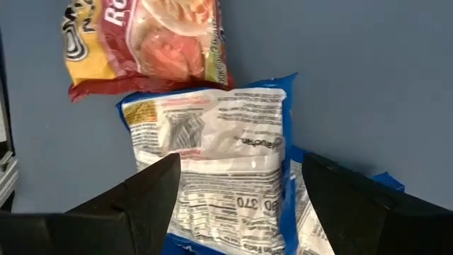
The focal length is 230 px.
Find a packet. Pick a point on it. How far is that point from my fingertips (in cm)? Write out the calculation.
Where the fingertips would meet: pixel (247, 165), depth ~ 10.9 cm
Packet: pixel (144, 44), depth ~ 12.3 cm
Ahead = object depth - fingertip depth = 12.3 - 10.9 = 1.4 cm
Right of the fingertips ~ -5.4 cm
Down from the fingertips ~ -6.2 cm
Straight-line distance = sqrt(ahead**2 + right**2 + down**2) = sqrt(1.4**2 + (-5.4)**2 + (-6.2)**2) = 8.3 cm
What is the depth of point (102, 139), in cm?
20.9
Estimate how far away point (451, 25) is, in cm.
11.8
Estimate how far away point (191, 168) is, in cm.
13.6
